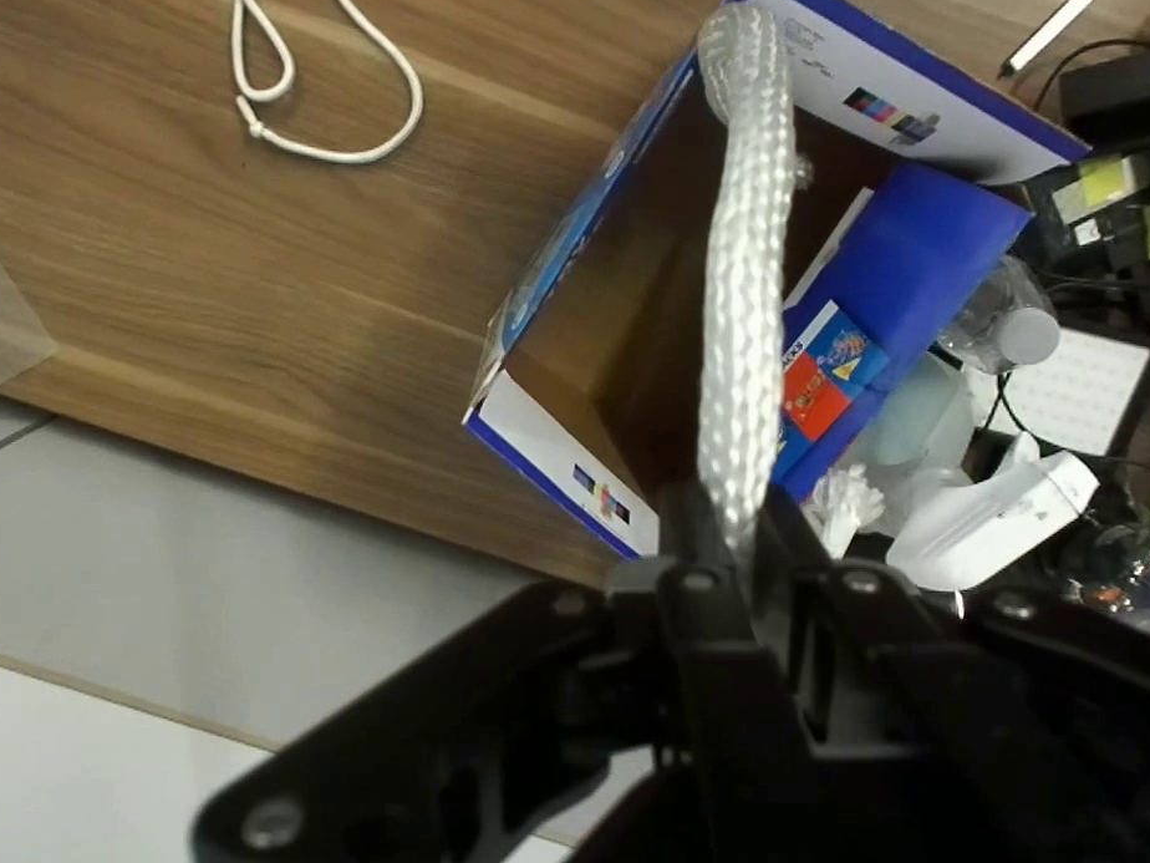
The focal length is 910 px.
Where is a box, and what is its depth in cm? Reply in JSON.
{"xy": [584, 400], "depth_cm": 65.5}
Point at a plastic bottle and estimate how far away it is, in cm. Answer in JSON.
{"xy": [1003, 331], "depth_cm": 44.8}
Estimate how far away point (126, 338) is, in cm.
66.7
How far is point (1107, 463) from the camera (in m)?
0.66
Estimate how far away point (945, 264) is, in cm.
39.8
